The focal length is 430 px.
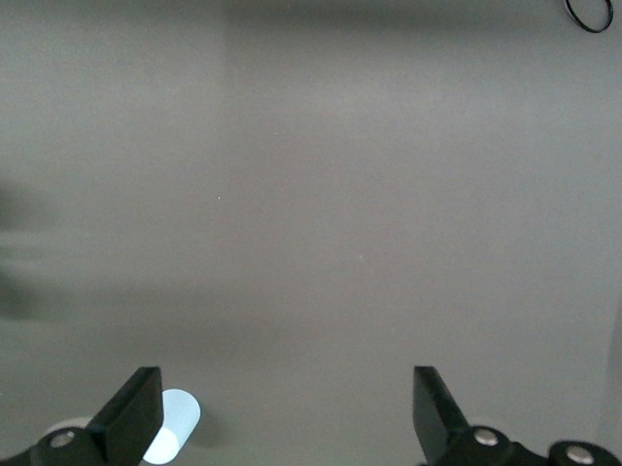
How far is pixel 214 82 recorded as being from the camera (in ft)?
1.867

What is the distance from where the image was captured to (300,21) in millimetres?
558

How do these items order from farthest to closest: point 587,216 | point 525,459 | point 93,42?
point 587,216 → point 93,42 → point 525,459

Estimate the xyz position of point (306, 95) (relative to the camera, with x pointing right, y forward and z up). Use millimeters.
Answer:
(-7, 574, 184)

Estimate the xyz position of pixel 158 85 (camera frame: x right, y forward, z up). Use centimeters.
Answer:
(-20.4, 56.8, 19.7)

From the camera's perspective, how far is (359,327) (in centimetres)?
63.1

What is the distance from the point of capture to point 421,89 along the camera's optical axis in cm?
57.6

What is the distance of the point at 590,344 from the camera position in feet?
2.111

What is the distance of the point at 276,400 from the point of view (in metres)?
0.649

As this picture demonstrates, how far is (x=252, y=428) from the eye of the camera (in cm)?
65.6

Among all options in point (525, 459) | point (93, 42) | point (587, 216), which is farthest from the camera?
point (587, 216)

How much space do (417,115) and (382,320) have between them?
0.967 ft

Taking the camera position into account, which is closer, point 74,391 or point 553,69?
point 553,69

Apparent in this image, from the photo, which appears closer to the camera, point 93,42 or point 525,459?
point 525,459

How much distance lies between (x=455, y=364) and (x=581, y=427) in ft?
0.760

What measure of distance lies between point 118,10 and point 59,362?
507mm

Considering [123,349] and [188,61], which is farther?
[123,349]

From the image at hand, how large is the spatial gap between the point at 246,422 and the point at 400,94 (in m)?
0.531

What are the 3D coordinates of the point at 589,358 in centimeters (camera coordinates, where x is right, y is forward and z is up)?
(42.1, 64.7, -19.0)

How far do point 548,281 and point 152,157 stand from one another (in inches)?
23.33

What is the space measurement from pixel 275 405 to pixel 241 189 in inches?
12.99

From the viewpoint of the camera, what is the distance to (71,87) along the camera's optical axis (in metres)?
0.567

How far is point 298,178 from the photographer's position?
59.3cm
